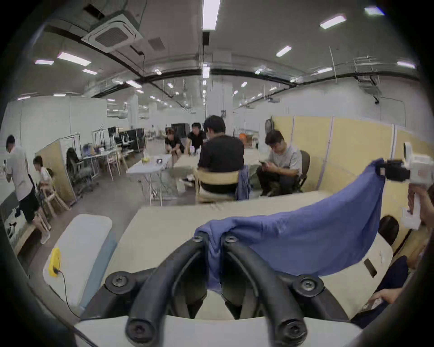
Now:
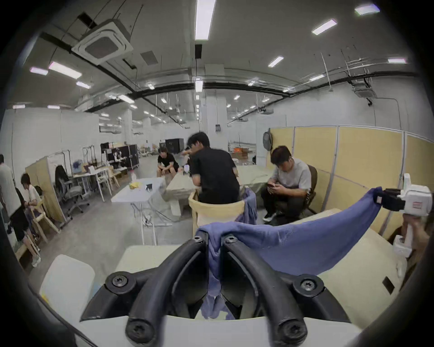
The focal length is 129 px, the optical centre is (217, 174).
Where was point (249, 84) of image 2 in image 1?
[256, 72]
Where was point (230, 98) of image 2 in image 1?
[237, 85]
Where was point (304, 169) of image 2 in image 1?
[294, 151]
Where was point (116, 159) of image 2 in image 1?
[124, 142]
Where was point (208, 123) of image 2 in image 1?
[215, 108]
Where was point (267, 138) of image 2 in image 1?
[269, 125]
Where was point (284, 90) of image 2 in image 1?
[291, 80]
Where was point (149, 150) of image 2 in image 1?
[155, 134]
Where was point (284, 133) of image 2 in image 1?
[285, 121]
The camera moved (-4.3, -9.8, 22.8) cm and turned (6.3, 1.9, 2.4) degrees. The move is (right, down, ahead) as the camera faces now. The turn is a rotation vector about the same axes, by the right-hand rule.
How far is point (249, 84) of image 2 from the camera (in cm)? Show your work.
Same point in image 1: (256, 72)
Lens distortion: too large to triangulate
Depth by eye ≈ 544.4 cm
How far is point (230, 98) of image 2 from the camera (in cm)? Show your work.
Same point in image 1: (237, 85)
Lens distortion: too large to triangulate
Depth by eye ≈ 689.3 cm
